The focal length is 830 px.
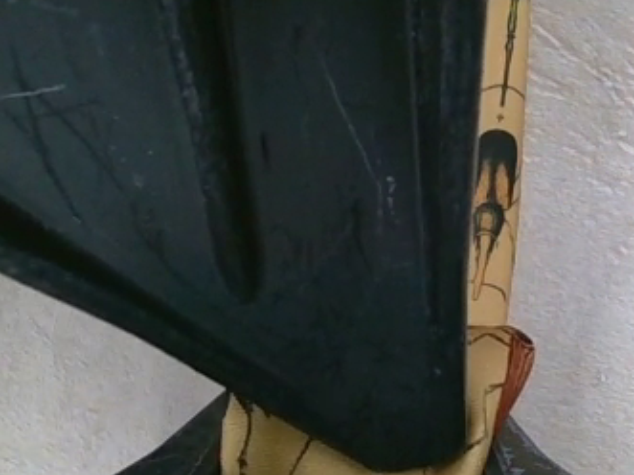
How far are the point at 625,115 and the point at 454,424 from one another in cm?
8.3

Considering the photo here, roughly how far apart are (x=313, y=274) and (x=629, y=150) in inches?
3.60

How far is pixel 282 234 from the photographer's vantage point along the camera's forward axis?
3.38 inches

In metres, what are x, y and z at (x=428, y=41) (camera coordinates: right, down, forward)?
(0.010, -0.017, 0.070)

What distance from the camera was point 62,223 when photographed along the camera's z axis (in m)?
0.084

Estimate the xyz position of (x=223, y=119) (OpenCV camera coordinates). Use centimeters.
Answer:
(-0.8, -1.1, 7.8)

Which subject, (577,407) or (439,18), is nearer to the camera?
(439,18)

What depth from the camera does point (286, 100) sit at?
77mm

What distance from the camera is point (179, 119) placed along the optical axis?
78mm

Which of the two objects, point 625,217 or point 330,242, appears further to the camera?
point 625,217

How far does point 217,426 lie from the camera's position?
0.119m

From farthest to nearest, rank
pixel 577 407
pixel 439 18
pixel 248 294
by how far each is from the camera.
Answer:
1. pixel 577 407
2. pixel 248 294
3. pixel 439 18

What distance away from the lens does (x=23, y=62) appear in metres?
0.076

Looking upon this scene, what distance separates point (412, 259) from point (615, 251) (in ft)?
0.264

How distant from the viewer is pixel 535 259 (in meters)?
0.154

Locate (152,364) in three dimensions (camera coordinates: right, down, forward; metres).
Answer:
(-0.030, 0.024, 0.159)

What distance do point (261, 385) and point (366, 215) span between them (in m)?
0.025

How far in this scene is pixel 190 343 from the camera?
3.62 inches

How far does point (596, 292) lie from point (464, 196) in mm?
81

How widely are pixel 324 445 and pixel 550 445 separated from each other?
0.197ft

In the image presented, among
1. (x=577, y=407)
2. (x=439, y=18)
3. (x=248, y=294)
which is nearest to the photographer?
(x=439, y=18)

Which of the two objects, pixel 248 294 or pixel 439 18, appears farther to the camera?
pixel 248 294

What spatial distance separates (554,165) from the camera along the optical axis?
155 millimetres
